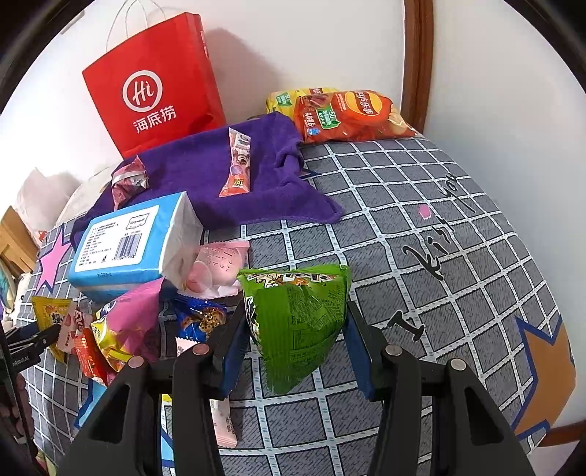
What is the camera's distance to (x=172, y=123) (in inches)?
12.55

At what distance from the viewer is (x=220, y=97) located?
0.401 metres

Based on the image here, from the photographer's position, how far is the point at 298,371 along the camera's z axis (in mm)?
98

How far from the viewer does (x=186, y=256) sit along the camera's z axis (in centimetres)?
18.6

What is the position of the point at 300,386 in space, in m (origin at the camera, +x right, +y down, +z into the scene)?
(0.002, 0.095, 0.136)

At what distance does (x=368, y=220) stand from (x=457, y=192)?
154mm

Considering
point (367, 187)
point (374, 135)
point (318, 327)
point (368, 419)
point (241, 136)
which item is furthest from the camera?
point (374, 135)

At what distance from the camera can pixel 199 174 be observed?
0.302 m

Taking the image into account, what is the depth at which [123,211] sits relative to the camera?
185 millimetres

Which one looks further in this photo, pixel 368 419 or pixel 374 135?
pixel 374 135

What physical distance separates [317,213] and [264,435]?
0.200 meters

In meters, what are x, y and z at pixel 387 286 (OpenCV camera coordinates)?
(0.075, 0.031, 0.177)

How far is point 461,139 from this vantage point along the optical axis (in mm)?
361

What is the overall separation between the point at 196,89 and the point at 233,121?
17.5 cm

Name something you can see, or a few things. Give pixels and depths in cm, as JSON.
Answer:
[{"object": "blue tissue pack", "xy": [132, 242], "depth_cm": 15.7}, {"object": "pink wafer bar", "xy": [236, 165], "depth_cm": 26.1}, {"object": "green snack packet", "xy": [299, 319], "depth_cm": 8.8}, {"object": "red paper bag", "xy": [154, 84], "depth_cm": 24.6}, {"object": "purple towel", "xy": [205, 172], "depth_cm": 30.2}]

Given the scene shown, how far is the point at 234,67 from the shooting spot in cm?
35.4

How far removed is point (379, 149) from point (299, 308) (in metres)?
0.307

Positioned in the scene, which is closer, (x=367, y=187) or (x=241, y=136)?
(x=367, y=187)
